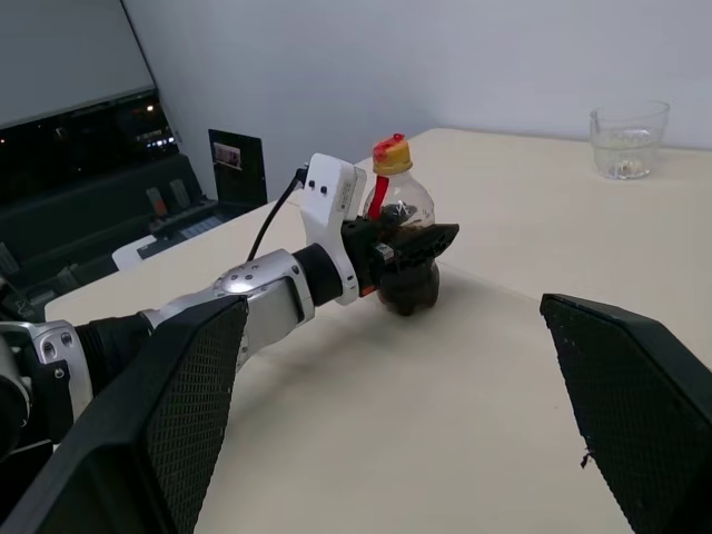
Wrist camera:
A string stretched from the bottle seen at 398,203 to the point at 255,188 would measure 60.4 cm.
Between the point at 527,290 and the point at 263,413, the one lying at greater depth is the point at 527,290.
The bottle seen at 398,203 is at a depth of 35.9 cm.
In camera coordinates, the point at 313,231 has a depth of 34.0 cm.
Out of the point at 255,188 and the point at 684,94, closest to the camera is the point at 684,94.
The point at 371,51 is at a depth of 89.5 cm.
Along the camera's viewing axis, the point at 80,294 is 59.2 cm out.
